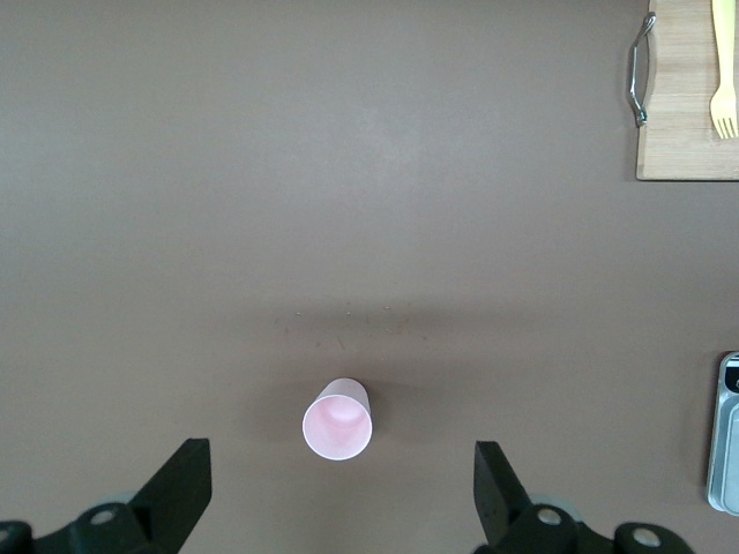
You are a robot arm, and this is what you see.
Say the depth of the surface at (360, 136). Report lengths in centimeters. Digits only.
52.5
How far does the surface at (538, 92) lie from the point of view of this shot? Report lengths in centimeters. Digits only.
50.9
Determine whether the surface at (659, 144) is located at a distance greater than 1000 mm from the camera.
No
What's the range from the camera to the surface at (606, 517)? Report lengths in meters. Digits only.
0.580
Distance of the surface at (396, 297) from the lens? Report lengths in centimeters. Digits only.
55.1
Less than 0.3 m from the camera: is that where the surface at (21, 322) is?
No
